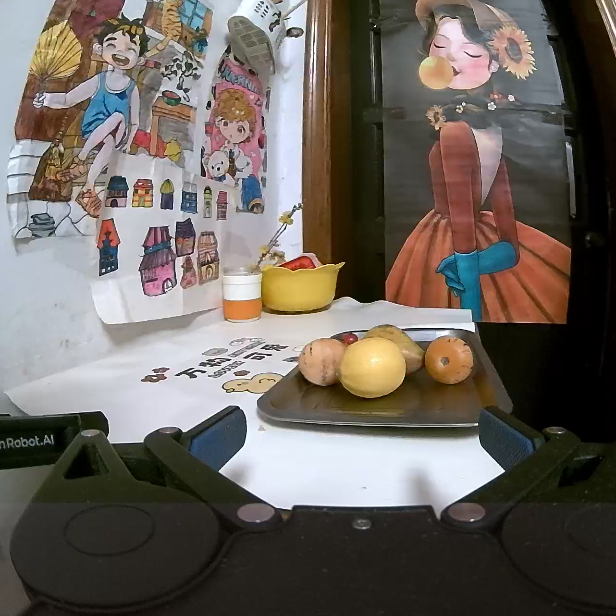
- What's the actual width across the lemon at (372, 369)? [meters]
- 0.057 meters
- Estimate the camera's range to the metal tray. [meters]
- 0.308 meters
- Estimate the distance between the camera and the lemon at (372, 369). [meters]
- 0.307 meters
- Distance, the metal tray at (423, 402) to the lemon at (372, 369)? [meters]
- 0.054 meters
